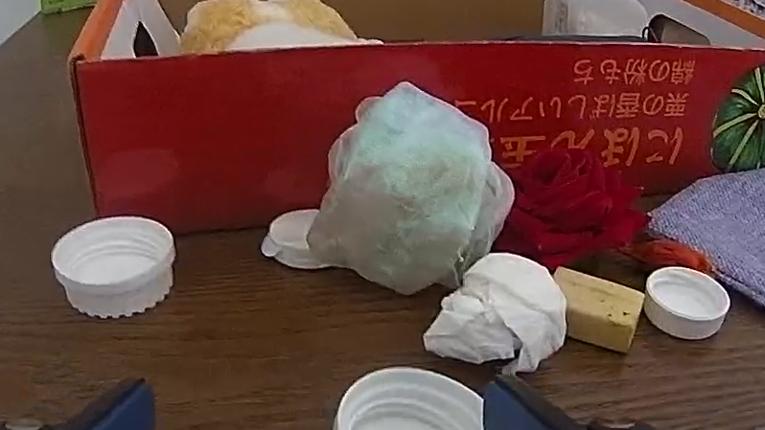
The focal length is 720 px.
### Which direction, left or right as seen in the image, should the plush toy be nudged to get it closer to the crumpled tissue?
Right

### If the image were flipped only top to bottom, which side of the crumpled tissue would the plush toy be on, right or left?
Left

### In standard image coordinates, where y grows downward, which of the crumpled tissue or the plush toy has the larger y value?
The crumpled tissue

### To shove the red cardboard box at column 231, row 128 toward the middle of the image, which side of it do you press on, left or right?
Left

